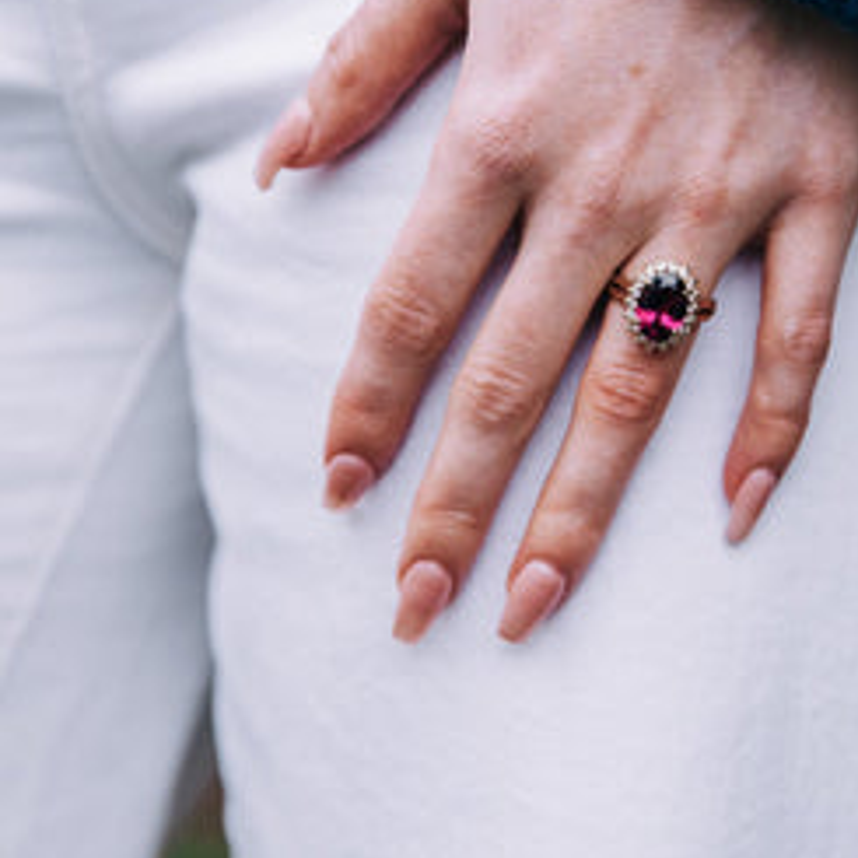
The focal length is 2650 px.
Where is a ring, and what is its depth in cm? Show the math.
Location: (660, 302)
Opposite edges: (607, 292), (712, 313)
Size in pixels = √((712 − 607)² + (313 − 292)²) = 107 px
Real size ≈ 1.9 cm
Depth = focal length × real size ÷ size in pixels = 2650 × 1.9 ÷ 107 = 47.1 cm
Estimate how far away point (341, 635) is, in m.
0.498
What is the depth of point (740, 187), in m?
0.471
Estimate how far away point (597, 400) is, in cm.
47.1
